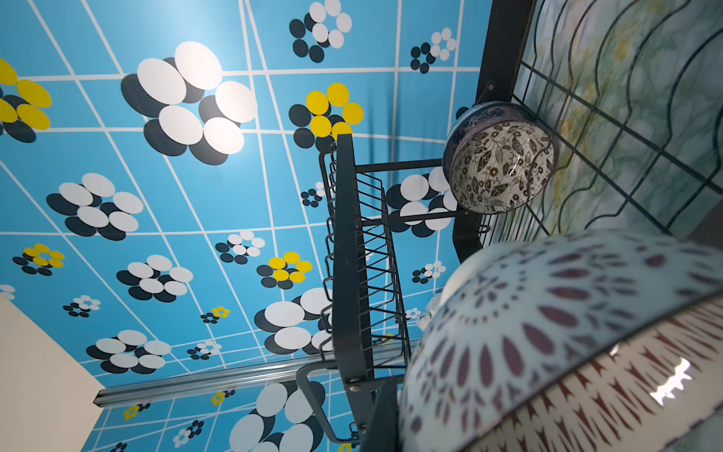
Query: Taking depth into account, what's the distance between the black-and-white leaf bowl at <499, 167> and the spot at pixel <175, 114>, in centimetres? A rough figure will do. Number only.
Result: 47
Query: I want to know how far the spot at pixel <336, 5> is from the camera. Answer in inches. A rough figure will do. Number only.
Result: 15
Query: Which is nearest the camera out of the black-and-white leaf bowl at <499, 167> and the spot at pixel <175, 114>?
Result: black-and-white leaf bowl at <499, 167>
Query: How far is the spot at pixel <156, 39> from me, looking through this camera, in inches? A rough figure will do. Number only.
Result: 16
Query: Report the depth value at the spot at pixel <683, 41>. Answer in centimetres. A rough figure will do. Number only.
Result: 17
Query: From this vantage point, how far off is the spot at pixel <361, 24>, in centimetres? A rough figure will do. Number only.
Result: 40
